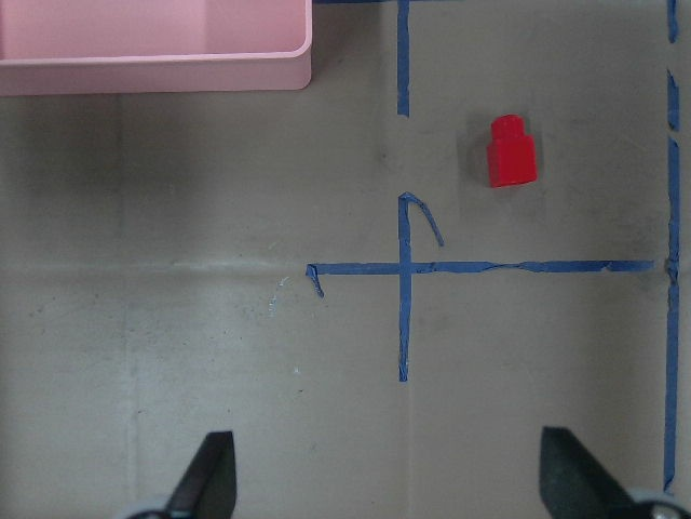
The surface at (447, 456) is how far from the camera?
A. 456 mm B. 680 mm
A
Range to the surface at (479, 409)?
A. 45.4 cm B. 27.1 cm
A
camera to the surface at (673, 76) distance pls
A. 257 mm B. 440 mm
B
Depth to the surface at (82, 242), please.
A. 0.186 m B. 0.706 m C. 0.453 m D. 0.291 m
C
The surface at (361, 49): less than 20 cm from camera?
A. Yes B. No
B
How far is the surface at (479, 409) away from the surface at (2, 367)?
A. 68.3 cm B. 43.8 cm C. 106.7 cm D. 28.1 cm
B
